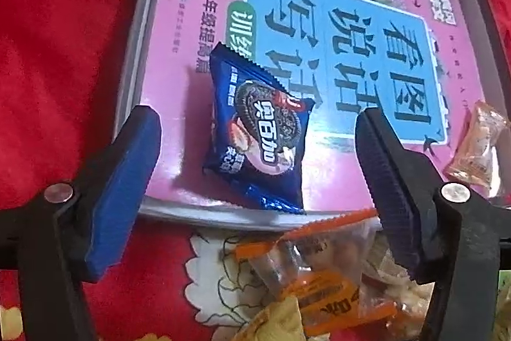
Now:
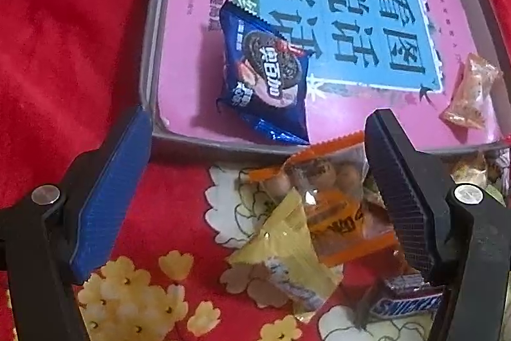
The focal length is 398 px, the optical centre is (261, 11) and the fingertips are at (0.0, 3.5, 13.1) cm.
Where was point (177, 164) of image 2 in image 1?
[155, 233]
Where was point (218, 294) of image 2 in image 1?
out of view
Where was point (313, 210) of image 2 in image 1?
[306, 290]
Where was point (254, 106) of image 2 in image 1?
[245, 173]
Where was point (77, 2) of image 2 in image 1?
[45, 32]
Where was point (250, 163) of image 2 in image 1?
[238, 234]
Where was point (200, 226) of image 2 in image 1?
[179, 303]
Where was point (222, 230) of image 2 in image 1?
[203, 307]
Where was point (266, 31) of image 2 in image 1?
[263, 81]
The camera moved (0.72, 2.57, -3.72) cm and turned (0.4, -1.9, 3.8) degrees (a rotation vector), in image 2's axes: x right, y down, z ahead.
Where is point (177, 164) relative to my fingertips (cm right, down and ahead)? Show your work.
Same point in image 1: (155, 233)
Lens distortion: too large to triangulate
Depth by eye ≈ 20.1 cm
Right of the camera ≈ -4.6 cm
Down from the camera ≈ 8.2 cm
Offset = (right, down, depth) - fingertips = (-4.6, 8.2, 20.1) - (0.0, 3.5, 13.1) = (-4.6, 4.7, 7.0) cm
Between the fingers? no
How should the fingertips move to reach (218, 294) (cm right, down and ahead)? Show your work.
Same point in image 1: out of view, so can't triangulate
Depth by eye ≈ 16.7 cm
Right of the camera ≈ -2.2 cm
Down from the camera ≈ 14.6 cm
Offset = (right, down, depth) - fingertips = (-2.2, 14.6, 16.7) - (0.0, 3.5, 13.1) = (-2.2, 11.1, 3.6) cm
Between the fingers? no
